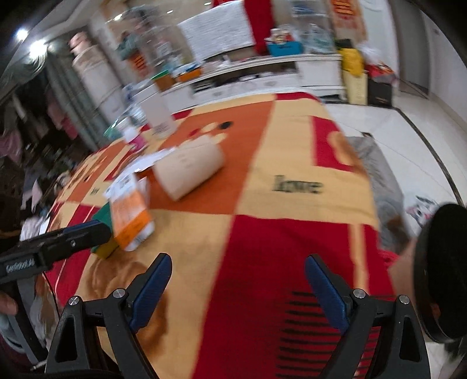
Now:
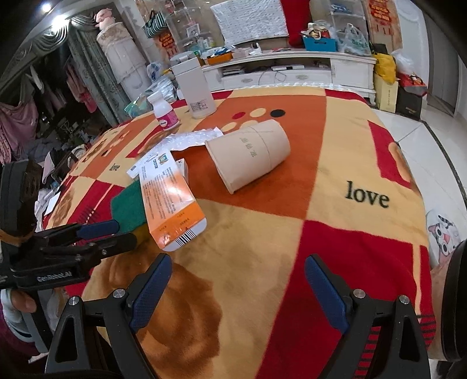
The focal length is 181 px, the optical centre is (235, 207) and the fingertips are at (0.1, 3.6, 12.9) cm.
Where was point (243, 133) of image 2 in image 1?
[181, 150]
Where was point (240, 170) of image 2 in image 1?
[178, 182]
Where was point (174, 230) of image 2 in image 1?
[130, 234]
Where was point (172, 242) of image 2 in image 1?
[130, 244]
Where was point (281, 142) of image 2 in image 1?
[213, 152]
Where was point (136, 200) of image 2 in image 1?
[108, 216]
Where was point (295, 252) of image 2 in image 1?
[224, 243]
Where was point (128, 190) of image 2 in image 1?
[103, 209]
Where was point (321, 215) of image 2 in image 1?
[249, 209]
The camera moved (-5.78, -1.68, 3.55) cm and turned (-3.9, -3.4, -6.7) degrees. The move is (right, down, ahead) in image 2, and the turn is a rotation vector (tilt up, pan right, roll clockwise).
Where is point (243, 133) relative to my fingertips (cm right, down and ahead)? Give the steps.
Same point in image 1: (181, 150)
Lens distortion: too large to triangulate
Depth by eye: about 19.1 cm
Right of the camera: about 1.0 cm
Down from the camera: about -8.3 cm
From the fingertips = (right, down, depth) - fingertips = (1.0, -8.3, 19.1) - (0.1, 3.6, 12.9) = (0.9, -11.9, 6.2) cm
Between the fingers? no
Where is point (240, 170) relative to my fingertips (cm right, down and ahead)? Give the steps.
Same point in image 1: (178, 182)
Lens distortion: small
With the camera's turn undone = (178, 182) rotated by (3.9, 3.4, 6.7) degrees = (193, 164)
Parallax in x = 193 - 240 = -47 px
Pixels from centre = 193 - 235 = -42 px
Depth = (focal length * move right - pixels from centre * move ahead) / parallax = (181 * (-5.78) - (-42) * 3.55) / (-47) = (-1046.18 - (-149.1)) / (-47) = -897.08 / (-47) = 19.1 cm
Right of the camera = (x - centre x) * depth / focal length = (240 - 235) * 19.1 / 181 = 0.5 cm
Down from the camera = (y - centre y) * depth / focal length = (170 - 207) * 19.1 / 181 = -3.9 cm
From the fingertips = (right, down, depth) - fingertips = (0.5, -3.9, 19.1) - (0.1, 3.6, 12.9) = (0.4, -7.5, 6.2) cm
Between the fingers? no
